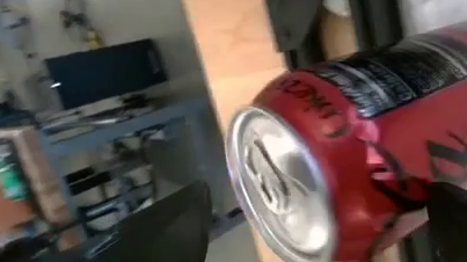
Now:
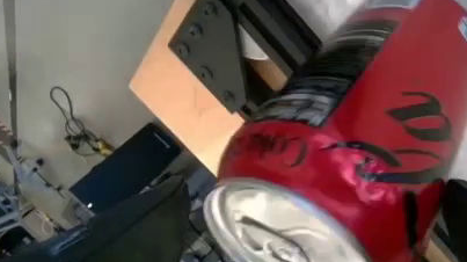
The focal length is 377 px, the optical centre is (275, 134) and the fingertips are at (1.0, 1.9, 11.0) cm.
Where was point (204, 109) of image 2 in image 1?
[242, 40]
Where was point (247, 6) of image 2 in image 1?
out of view
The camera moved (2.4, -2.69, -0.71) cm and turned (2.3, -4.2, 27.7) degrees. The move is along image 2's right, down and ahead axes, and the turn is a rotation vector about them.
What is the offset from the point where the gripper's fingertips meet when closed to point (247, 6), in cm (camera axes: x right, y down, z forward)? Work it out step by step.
In image 1: out of view, so can't triangulate
Depth ≈ 19.4 cm
Right of the camera = (x - centre x) · depth / focal length = (247 - 275) · 19.4 / 377 = -1.4 cm
Down from the camera = (y - centre y) · depth / focal length = (6 - 134) · 19.4 / 377 = -6.6 cm
From the fingertips = (right, down, depth) - fingertips = (-1.4, -6.6, 19.4) - (1.0, 1.9, 11.0) = (-2.4, -8.5, 8.4) cm
Between the fingers? no
